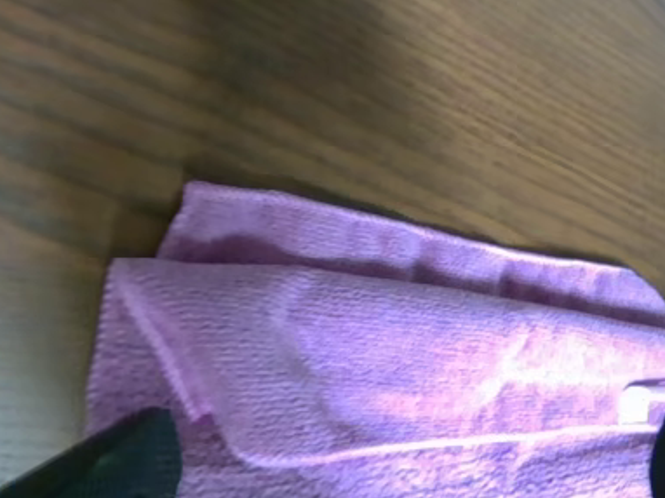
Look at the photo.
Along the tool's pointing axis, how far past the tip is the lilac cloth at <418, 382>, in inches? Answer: 3 inches.
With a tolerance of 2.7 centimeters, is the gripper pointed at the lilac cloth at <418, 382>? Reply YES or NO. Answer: NO.
